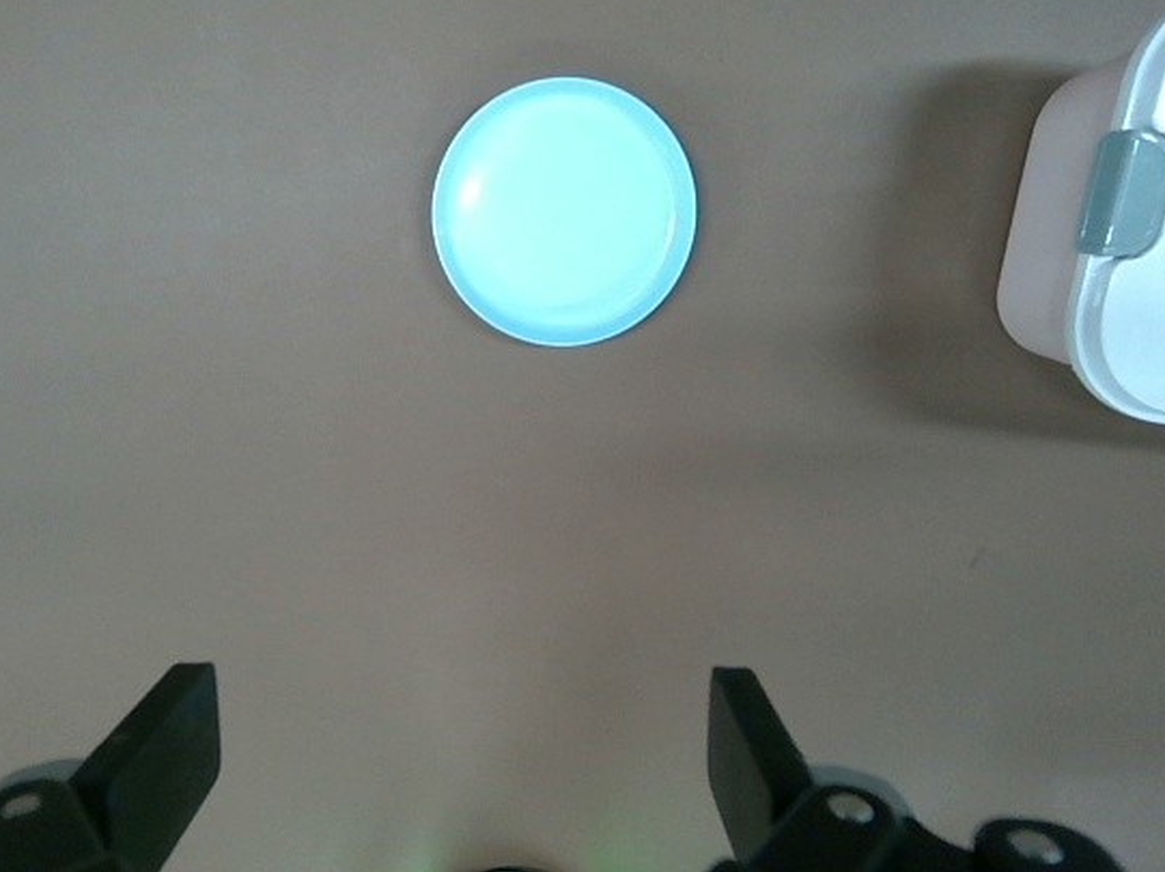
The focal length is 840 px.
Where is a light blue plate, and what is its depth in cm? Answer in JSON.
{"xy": [563, 197], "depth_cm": 59.7}
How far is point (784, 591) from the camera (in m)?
0.655
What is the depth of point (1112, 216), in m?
0.438
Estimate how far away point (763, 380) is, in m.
0.624
